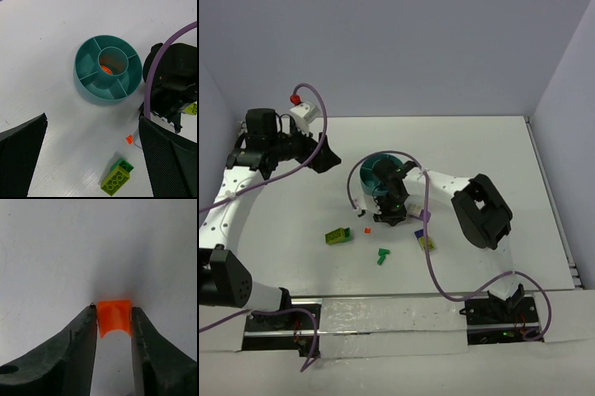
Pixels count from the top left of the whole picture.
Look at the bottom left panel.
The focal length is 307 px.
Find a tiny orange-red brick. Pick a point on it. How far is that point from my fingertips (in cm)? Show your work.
Where the fingertips would meet: pixel (113, 313), depth ~ 14.9 cm
Tiny orange-red brick: pixel (116, 320), depth ~ 15.1 cm
Forward = object depth - fingertip depth = 15.1 - 14.9 = 0.2 cm
Right of the fingertips ~ 0.1 cm
Down from the fingertips ~ 0.4 cm
Total distance = sqrt(forward**2 + right**2 + down**2) = sqrt(0.2**2 + 0.1**2 + 0.4**2) = 0.5 cm
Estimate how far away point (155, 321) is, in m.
0.155
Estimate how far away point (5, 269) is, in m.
0.144
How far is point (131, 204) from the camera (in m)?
0.128
